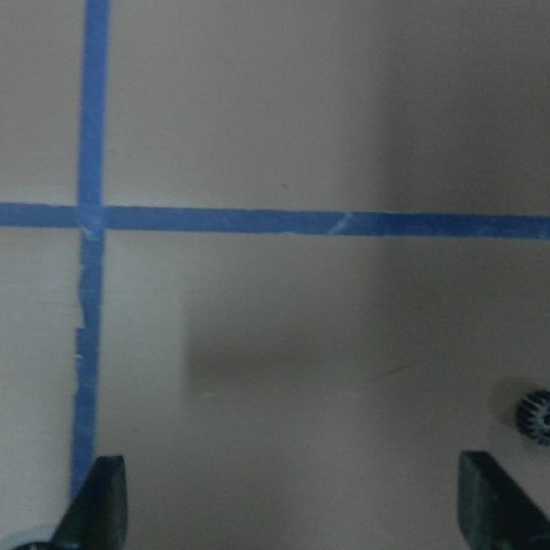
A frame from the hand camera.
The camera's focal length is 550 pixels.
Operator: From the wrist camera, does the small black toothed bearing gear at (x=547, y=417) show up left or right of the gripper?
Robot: Right.
